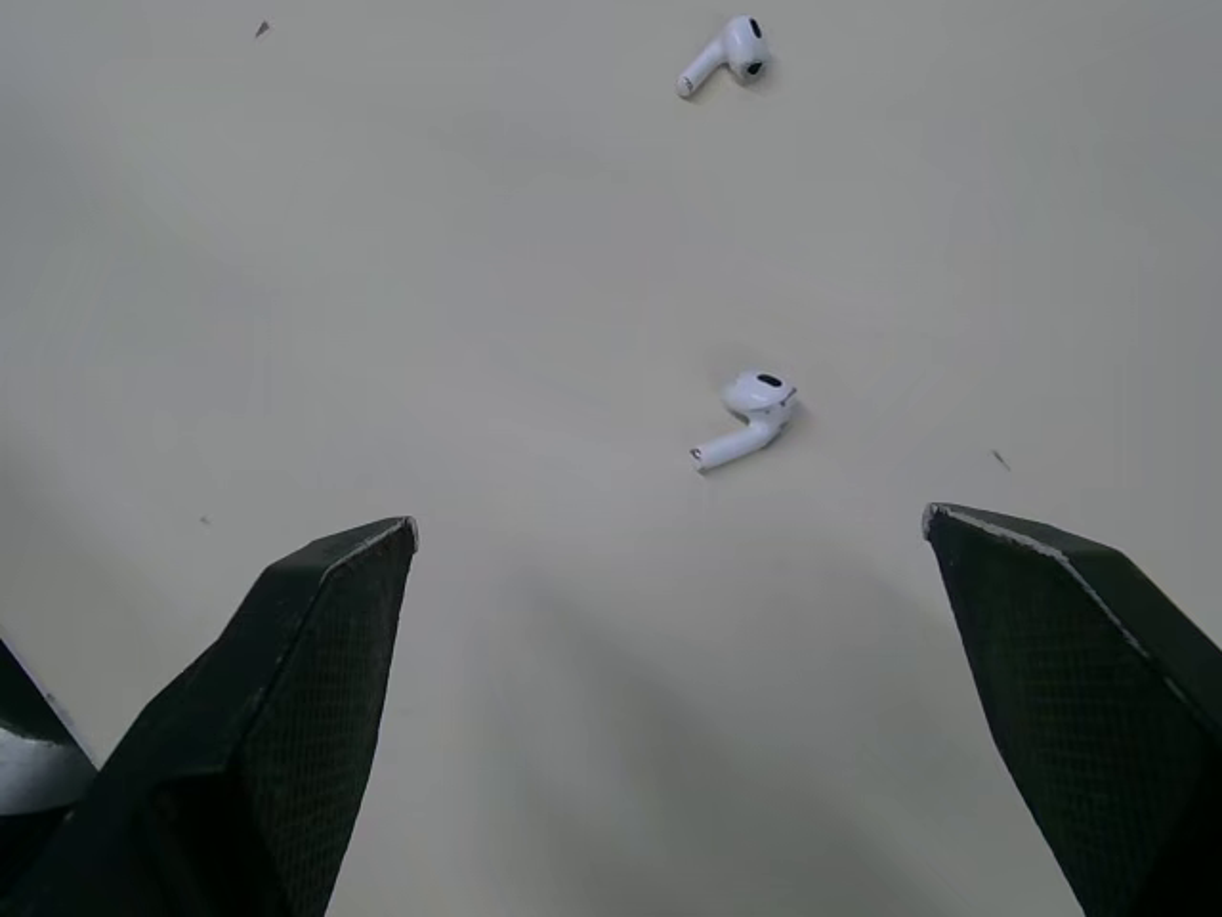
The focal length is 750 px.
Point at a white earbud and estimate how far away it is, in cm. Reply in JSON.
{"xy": [760, 400], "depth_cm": 17.7}
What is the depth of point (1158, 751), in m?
0.06
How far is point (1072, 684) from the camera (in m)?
0.07
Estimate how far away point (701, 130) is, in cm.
21.4
